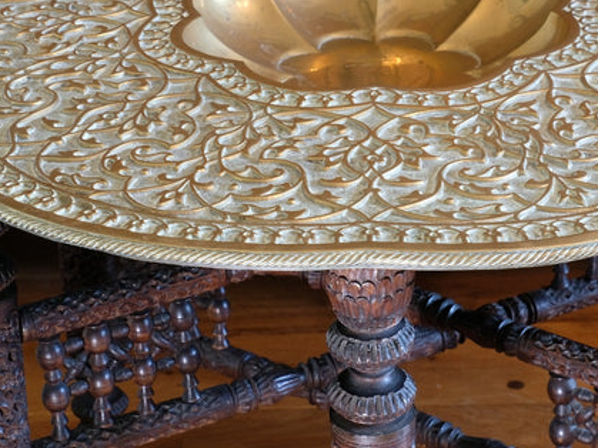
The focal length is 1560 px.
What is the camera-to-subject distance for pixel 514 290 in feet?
8.93

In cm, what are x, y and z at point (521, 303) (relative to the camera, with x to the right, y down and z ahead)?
(29, 10, 202)

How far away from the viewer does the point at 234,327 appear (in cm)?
264

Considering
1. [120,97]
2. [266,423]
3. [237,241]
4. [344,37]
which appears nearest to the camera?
[237,241]

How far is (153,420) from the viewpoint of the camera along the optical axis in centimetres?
189

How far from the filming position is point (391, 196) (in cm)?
144

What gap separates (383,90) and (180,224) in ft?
1.05

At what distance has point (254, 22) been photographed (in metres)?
1.94

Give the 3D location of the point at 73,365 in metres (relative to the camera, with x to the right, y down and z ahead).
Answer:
(-0.27, 0.17, 1.88)

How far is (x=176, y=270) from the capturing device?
1.89 meters

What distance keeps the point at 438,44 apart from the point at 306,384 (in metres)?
0.47

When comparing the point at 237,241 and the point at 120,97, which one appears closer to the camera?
the point at 237,241

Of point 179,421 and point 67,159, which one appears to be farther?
point 179,421

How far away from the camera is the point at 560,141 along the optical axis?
1515 mm

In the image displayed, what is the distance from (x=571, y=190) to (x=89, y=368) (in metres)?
0.70

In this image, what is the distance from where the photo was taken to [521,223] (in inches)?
54.9

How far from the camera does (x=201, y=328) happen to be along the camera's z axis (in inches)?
107

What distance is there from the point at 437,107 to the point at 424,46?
0.38 metres

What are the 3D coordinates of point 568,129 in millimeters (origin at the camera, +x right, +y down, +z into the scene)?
(268, -94, 1536)

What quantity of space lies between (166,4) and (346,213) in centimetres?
54

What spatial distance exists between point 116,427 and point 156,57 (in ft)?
1.52

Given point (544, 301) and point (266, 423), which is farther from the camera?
point (266, 423)

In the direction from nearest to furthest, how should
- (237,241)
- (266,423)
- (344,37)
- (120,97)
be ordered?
(237,241) < (120,97) < (344,37) < (266,423)
